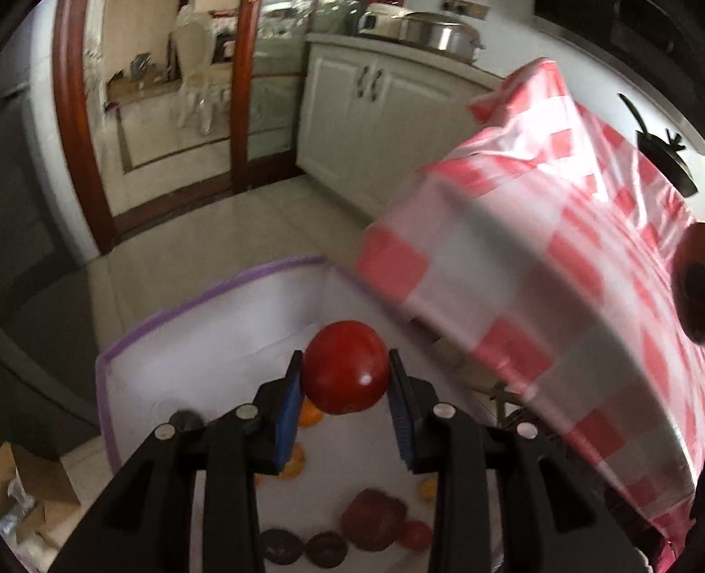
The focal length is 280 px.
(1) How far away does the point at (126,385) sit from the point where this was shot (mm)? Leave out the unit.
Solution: 187
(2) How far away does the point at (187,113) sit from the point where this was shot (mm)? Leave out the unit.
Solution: 1816
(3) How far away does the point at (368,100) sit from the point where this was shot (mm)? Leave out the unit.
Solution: 865
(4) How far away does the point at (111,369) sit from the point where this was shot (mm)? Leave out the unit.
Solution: 163
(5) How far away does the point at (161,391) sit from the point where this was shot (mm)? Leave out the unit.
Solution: 233
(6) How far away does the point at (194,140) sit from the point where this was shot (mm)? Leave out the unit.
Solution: 1641
